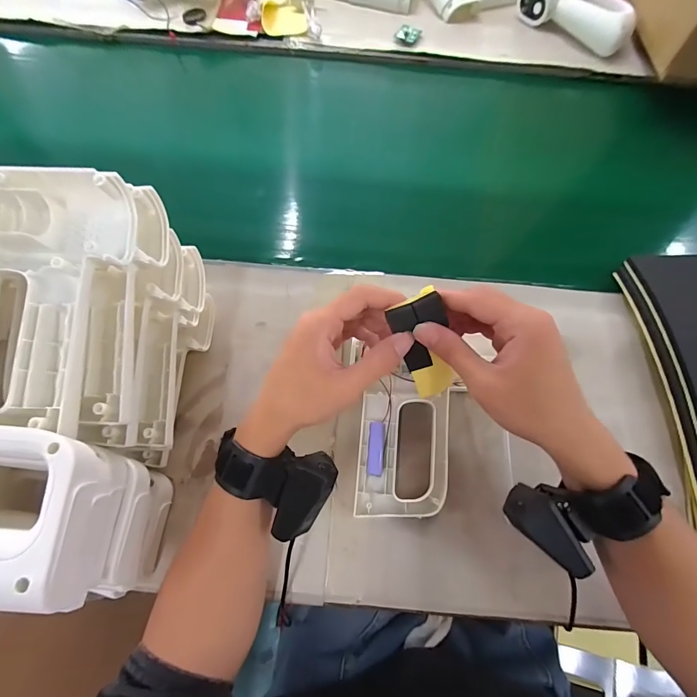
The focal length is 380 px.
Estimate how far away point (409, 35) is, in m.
0.60
